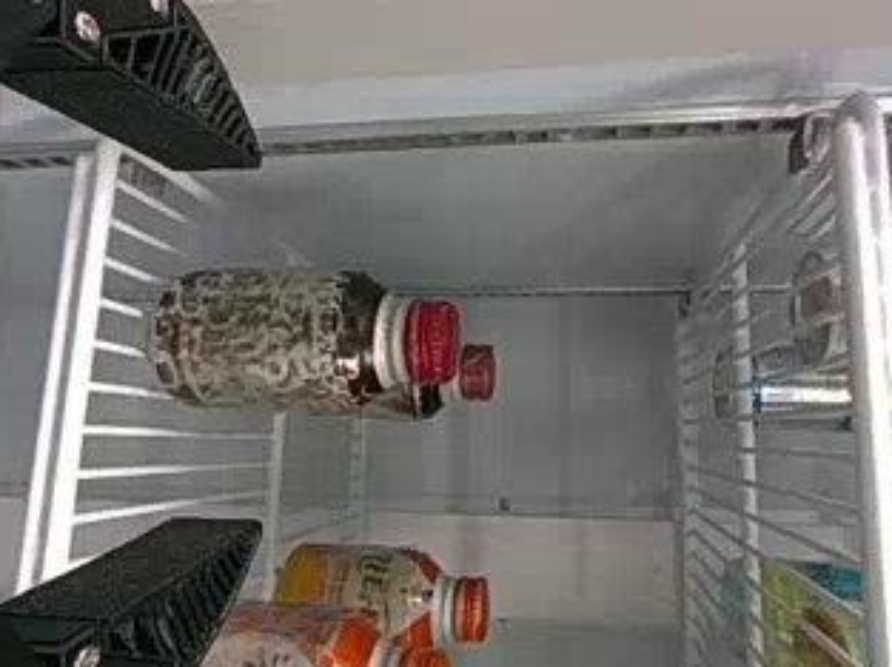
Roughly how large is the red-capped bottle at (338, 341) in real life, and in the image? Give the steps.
Physical size: about 13.2 cm
Endpoints: (153, 332), (457, 348)
Apparent size = sqrt((457 - 153)^2 + (348 - 332)^2) = 304 px
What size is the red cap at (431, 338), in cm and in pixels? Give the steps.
Physical size: about 3.5 cm
Endpoints: (429, 384), (434, 304)
Apparent size = sqrt((434 - 429)^2 + (384 - 304)^2) = 80 px
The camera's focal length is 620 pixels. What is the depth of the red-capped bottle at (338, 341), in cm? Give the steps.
Distance = focal length * physical size / apparent size = 620 * 13.2 / 304 = 26.9 cm
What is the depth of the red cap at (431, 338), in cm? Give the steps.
Distance = focal length * physical size / apparent size = 620 * 3.5 / 80 = 27.1 cm
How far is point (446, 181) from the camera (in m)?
0.308
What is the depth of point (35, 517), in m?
0.210
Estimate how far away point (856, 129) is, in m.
0.196
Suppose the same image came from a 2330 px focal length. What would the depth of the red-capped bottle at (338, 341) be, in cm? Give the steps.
Distance = focal length * physical size / apparent size = 2330 * 13.2 / 304 = 101.2 cm
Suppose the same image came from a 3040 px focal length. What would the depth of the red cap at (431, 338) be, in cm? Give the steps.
Distance = focal length * physical size / apparent size = 3040 * 3.5 / 80 = 133.0 cm
